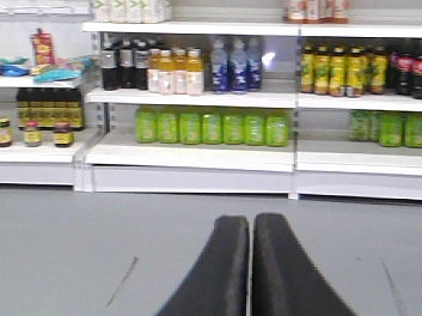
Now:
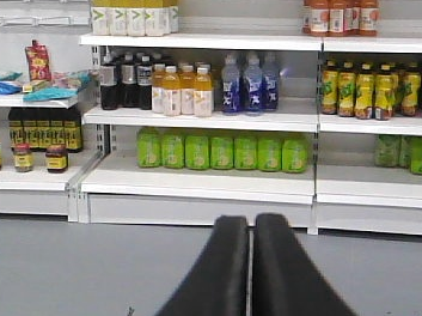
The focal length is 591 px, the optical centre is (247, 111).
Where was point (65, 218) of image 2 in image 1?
[71, 188]
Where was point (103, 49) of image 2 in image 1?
[103, 35]
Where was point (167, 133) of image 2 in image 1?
[163, 111]
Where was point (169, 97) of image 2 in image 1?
[164, 78]
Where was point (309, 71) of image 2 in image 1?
[288, 55]
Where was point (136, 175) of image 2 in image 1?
[135, 149]
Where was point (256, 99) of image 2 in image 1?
[242, 80]
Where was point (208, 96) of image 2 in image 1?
[199, 77]
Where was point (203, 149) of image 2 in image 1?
[195, 125]
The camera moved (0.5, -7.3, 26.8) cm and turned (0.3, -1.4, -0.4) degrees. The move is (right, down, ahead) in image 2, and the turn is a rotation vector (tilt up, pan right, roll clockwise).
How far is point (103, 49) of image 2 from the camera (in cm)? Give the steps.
Match in image 1: (103, 35)
Lens distortion: small
With the camera's turn undone = (103, 35) rotated by (-0.3, 1.4, 0.4) degrees = (119, 38)
Parallax in x = 119 - 103 = 16 px
Pixels from centre = 119 - 247 = -128 px
Depth = (focal length * move right - pixels from centre * move ahead) / parallax = (591 * 0.5 - (-128) * 26.8) / 16 = (295.5 - (-3430.4)) / 16 = 3725.9 / 16 = 232.9 cm
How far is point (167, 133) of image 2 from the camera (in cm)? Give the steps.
Match in image 1: (163, 111)
Lens distortion: small
With the camera's turn undone = (163, 111) rotated by (-0.3, 1.4, 0.4) degrees = (178, 114)
Parallax in y = 114 - 133 = -19 px
Pixels from centre = 114 - 111 = 3 px
Depth = (focal length * move down - pixels from centre * move ahead) / parallax = (591 * (-7.3) - 3 * 26.8) / (-19) = (-4314.3 - 80.4) / (-19) = -4394.7 / (-19) = 231.3 cm
